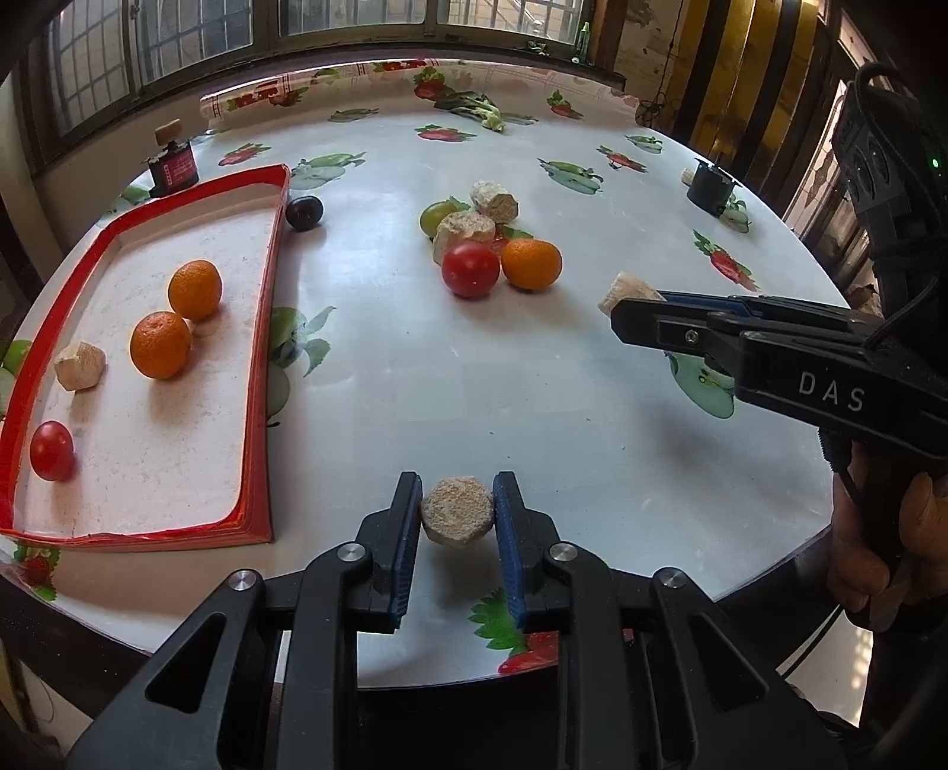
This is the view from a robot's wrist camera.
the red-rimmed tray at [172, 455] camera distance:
130 mm
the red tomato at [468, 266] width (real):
32 mm
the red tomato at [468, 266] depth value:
186 mm
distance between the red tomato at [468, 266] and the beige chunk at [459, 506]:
127 mm
